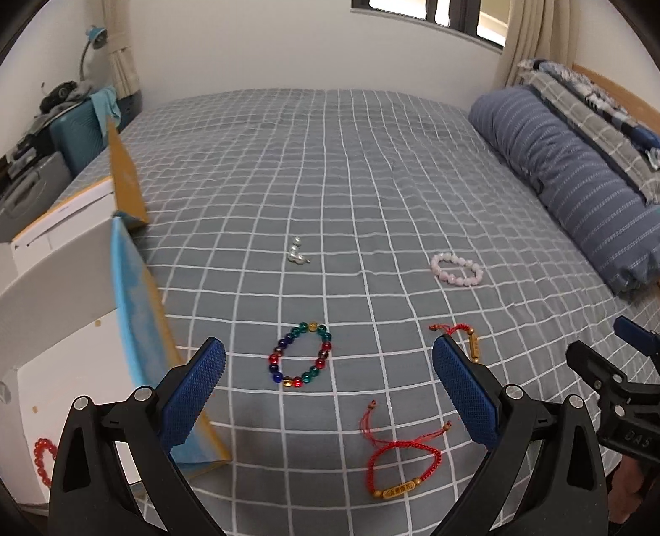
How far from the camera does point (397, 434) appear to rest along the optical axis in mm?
192

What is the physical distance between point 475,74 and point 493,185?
2.369ft

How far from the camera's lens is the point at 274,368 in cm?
22.7

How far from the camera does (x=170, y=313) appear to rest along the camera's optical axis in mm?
256

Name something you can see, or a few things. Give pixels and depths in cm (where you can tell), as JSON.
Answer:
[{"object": "grey checked bedspread", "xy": [330, 162], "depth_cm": 54.0}, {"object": "multicoloured bead bracelet", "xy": [301, 356]}, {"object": "rolled blue striped duvet", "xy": [582, 183]}, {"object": "yellow box lid", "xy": [124, 175], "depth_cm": 24.0}, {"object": "white box", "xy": [69, 372]}, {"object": "red bead bracelet", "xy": [44, 456]}]

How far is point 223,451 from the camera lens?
16.6 centimetres

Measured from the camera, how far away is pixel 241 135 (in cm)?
64.4

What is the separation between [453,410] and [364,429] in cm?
9.1

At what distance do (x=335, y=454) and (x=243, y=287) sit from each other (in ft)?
0.672

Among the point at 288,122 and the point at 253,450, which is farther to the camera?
the point at 288,122

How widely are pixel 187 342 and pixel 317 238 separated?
0.715 feet

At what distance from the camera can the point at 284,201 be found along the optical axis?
426 mm

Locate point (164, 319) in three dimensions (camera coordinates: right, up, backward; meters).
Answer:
(-0.185, -0.057, -0.243)

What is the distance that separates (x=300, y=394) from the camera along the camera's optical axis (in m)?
0.214

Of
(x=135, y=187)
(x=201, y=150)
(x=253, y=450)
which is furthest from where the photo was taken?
(x=201, y=150)

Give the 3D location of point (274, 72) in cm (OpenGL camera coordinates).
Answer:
(-22.8, 80.3, -82.2)

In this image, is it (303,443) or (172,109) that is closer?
(303,443)

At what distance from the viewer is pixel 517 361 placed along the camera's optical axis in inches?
9.37
